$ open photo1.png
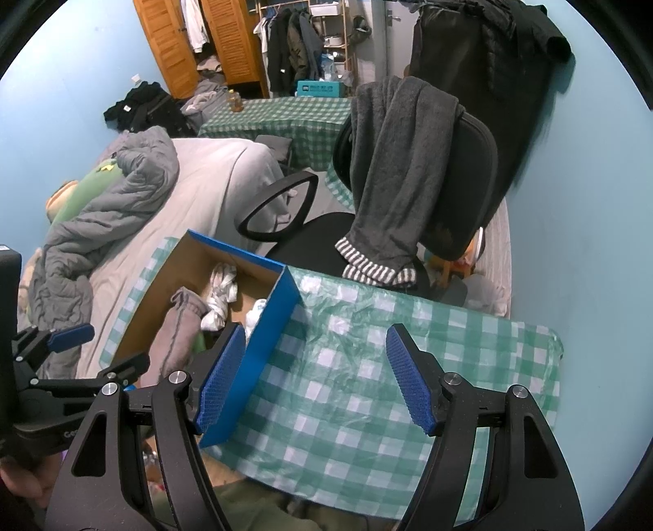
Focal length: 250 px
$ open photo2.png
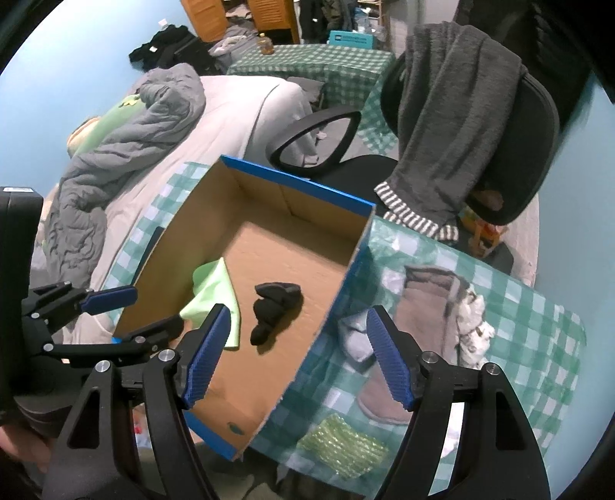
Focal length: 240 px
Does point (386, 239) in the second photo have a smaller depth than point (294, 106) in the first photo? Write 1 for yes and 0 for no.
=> 1
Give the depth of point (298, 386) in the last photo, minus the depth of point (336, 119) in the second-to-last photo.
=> -107.0cm
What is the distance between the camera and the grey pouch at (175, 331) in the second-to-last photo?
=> around 36.0cm
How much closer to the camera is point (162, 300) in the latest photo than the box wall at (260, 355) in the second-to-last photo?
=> 5.7cm
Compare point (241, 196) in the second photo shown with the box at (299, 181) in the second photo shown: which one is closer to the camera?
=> the box at (299, 181) in the second photo shown
